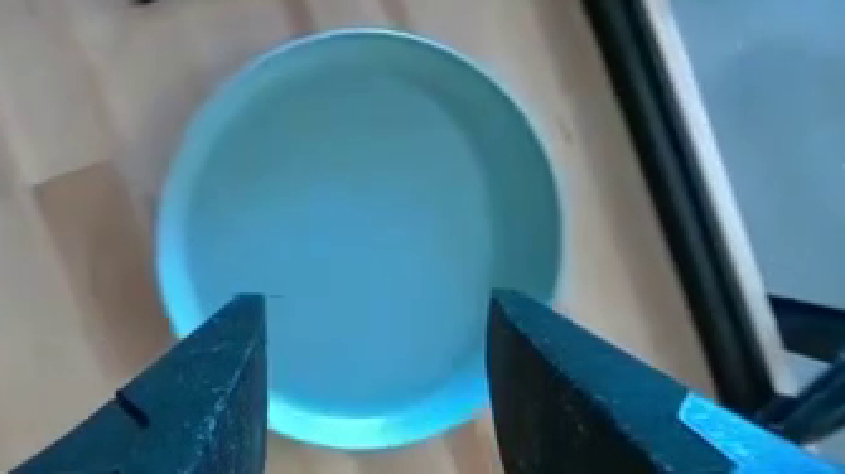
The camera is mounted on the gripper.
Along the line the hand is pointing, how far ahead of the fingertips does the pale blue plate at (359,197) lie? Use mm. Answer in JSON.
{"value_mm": 264}
